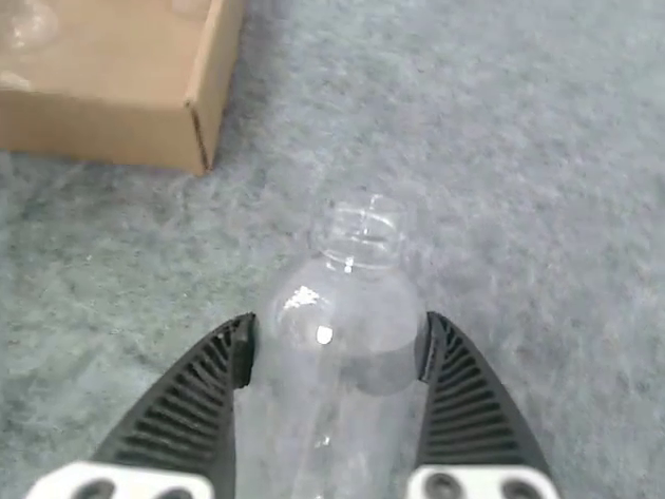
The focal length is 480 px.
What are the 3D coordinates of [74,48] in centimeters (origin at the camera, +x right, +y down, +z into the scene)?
(-15.1, -11.8, 27.9)

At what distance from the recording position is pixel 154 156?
241 millimetres

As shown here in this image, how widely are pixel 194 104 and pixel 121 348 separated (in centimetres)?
11.2

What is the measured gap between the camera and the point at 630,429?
0.219 meters

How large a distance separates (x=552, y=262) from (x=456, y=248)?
5.0 cm

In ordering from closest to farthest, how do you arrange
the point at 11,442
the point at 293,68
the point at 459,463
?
the point at 459,463 < the point at 11,442 < the point at 293,68

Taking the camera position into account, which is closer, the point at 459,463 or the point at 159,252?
the point at 459,463

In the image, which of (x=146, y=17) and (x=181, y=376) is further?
(x=146, y=17)

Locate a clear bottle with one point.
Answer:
(343, 333)

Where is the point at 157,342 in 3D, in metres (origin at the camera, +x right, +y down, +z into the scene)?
(-0.079, 0.042, 0.216)

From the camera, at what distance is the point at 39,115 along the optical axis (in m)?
0.219

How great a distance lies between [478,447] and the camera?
86mm

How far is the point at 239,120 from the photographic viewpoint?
268 mm

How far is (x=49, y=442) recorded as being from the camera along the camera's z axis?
19.5 centimetres

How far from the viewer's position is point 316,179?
0.258 metres

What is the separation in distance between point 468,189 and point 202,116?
0.145m

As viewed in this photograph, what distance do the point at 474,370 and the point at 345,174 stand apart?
17.1 cm

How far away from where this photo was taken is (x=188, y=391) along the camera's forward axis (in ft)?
0.318
